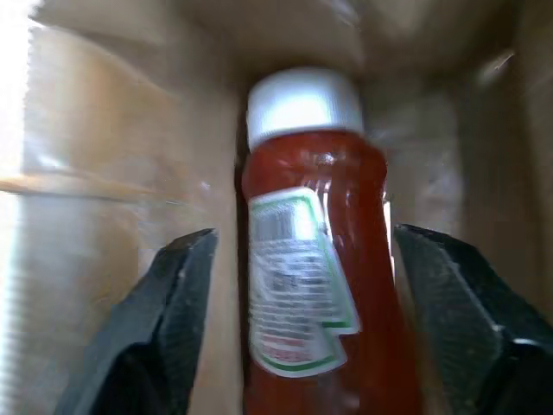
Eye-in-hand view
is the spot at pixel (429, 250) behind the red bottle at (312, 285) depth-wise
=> No.
